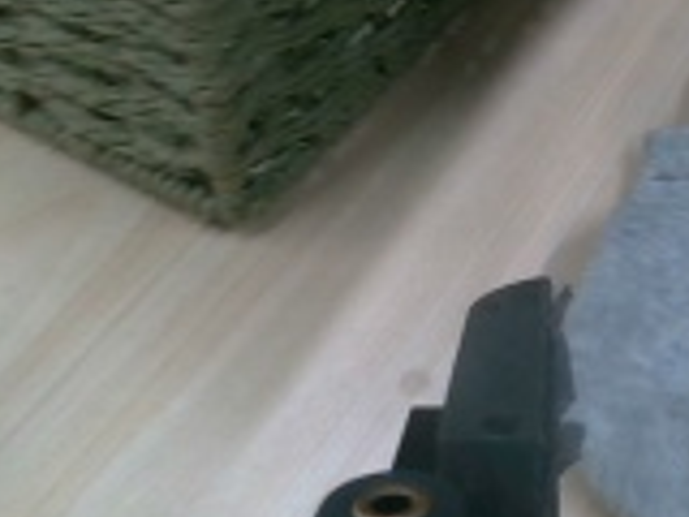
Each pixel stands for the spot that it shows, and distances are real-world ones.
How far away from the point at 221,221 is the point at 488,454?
0.491 feet

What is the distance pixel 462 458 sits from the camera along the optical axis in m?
0.075

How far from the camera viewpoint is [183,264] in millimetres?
212

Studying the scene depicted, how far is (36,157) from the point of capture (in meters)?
0.232

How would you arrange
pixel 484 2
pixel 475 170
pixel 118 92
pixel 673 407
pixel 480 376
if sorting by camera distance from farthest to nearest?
pixel 484 2 → pixel 475 170 → pixel 118 92 → pixel 673 407 → pixel 480 376

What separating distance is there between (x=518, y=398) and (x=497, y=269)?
12.9 centimetres

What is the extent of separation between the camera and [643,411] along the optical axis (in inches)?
6.83

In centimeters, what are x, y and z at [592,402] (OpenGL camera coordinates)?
(4.7, -2.7, -17.1)

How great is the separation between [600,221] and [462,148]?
3.9 cm

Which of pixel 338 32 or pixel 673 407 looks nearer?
pixel 673 407

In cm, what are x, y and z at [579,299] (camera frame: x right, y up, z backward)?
(4.7, -0.8, -18.2)

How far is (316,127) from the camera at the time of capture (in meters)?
0.219

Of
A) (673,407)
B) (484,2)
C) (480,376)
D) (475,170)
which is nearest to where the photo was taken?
(480,376)

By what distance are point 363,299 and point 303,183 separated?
0.036m

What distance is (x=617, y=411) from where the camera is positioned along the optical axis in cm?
17.2

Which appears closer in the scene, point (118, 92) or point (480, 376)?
point (480, 376)

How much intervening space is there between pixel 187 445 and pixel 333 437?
0.027 meters

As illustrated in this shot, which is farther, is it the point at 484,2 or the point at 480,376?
the point at 484,2

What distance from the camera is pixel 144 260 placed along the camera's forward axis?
0.213m

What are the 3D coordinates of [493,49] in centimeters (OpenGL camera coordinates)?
(4.1, 5.7, -25.4)

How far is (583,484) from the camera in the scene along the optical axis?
0.175 meters

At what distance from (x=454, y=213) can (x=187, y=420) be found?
0.246 feet

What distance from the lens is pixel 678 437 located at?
17.2 centimetres
